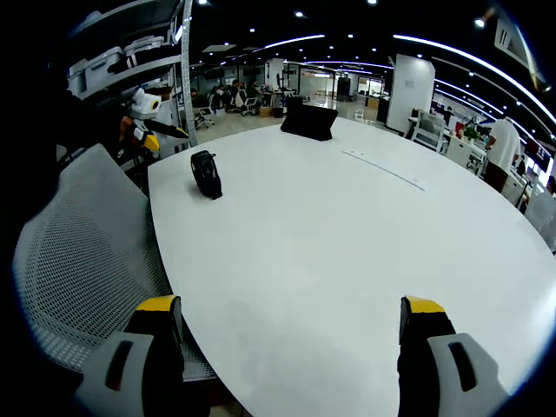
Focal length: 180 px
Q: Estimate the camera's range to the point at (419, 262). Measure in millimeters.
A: Approximately 236 mm.
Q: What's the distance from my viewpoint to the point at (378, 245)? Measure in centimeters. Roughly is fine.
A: Approximately 27 cm.
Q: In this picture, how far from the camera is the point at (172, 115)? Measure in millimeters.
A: That's 1280 mm.
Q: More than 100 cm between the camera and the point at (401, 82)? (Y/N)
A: Y
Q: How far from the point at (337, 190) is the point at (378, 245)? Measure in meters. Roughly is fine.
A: 0.16 m or so.
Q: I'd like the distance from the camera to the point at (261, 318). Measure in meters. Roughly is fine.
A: The point at (261, 318) sits about 0.19 m away.
